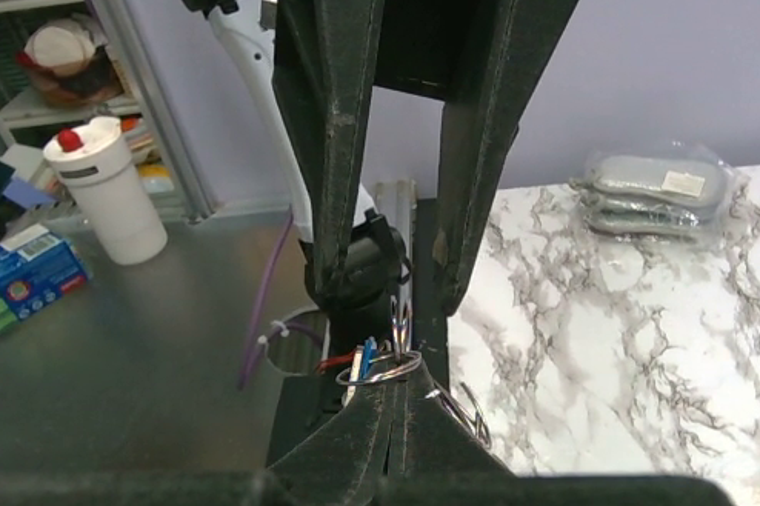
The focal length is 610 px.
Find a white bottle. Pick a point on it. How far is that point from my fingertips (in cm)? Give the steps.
Where the fingertips would meet: at (400, 370), depth ~ 14.9 cm
White bottle: at (88, 156), depth ~ 66.5 cm
Forward = object depth - fingertip depth = 66.5 - 14.9 = 51.6 cm
Right of the fingertips ~ -36.8 cm
Down from the fingertips ~ -16.9 cm
Total distance = sqrt(forward**2 + right**2 + down**2) = sqrt(51.6**2 + (-36.8)**2 + (-16.9)**2) = 65.6 cm
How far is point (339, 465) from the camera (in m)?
0.083
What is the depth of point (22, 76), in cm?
227.5
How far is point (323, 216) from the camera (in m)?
0.130
